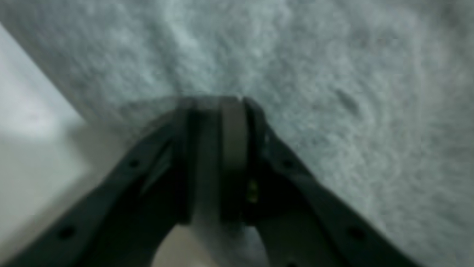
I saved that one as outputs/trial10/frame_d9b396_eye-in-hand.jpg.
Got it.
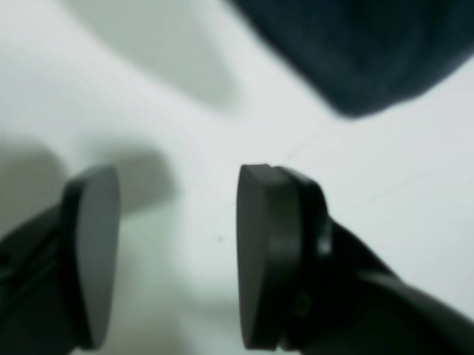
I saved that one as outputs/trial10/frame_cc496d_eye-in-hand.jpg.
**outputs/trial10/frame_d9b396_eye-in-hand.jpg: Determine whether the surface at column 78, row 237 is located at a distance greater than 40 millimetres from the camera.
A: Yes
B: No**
A

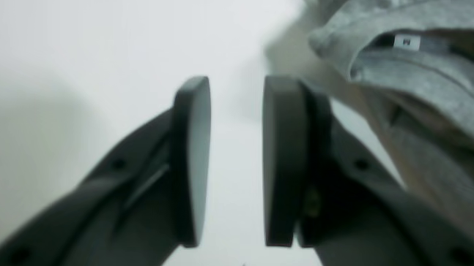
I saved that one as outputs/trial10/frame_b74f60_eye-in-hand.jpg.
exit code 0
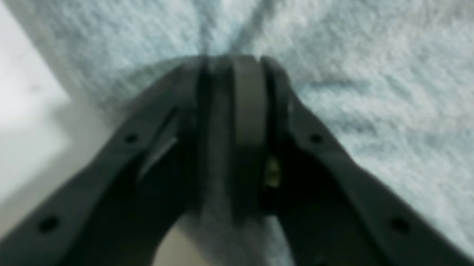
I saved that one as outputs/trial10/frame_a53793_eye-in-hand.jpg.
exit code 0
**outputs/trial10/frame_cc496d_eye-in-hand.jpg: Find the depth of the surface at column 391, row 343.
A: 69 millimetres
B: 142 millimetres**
A

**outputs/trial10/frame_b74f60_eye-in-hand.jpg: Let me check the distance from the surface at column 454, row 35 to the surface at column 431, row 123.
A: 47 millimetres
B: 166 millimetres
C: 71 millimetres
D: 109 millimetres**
A

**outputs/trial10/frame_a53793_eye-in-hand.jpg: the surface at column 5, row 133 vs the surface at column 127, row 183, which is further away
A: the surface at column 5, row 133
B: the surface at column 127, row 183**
A

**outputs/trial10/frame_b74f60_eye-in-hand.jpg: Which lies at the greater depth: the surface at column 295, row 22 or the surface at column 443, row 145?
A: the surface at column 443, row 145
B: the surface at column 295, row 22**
B

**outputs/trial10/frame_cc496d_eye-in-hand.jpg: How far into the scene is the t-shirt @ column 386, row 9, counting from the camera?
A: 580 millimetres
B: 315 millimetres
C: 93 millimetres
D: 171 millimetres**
D

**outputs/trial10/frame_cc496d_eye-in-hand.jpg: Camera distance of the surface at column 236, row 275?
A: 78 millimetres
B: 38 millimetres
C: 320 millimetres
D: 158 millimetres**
D

